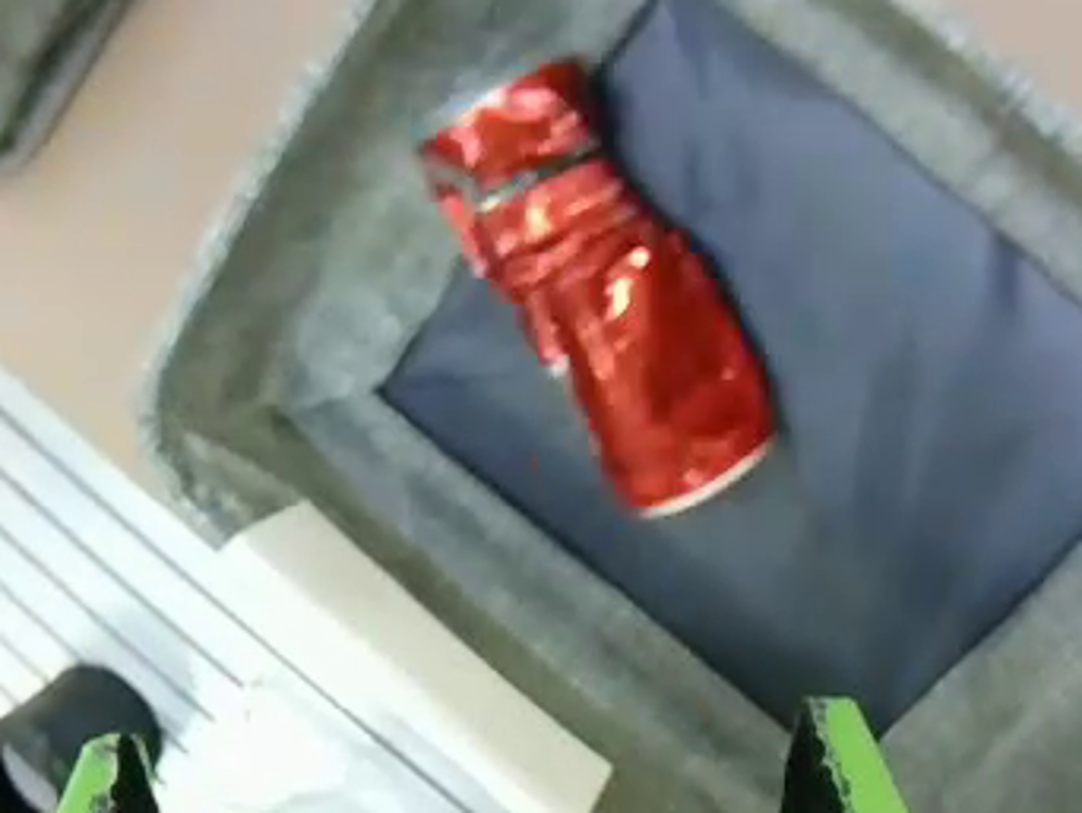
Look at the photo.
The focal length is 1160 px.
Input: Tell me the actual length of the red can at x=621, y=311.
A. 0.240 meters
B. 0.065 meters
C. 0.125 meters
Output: C. 0.125 meters
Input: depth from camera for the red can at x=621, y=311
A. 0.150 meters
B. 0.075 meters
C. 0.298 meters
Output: C. 0.298 meters
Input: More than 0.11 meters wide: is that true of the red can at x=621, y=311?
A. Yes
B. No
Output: B. No
